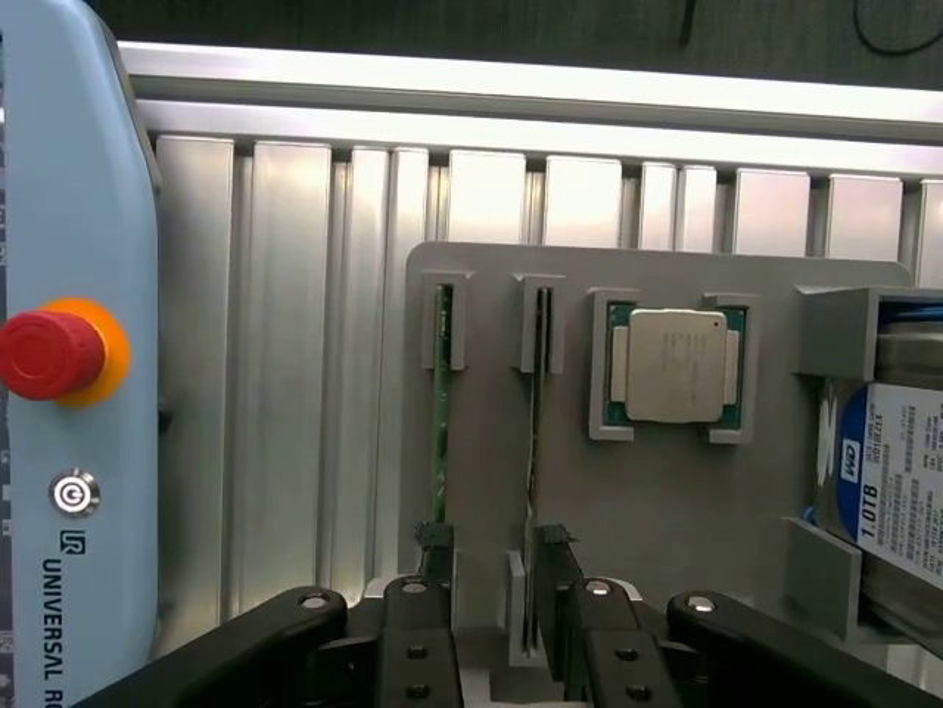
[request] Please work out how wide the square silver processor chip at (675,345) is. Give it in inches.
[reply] Approximately 1.5 inches.
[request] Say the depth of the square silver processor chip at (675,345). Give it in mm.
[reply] Approximately 221 millimetres.
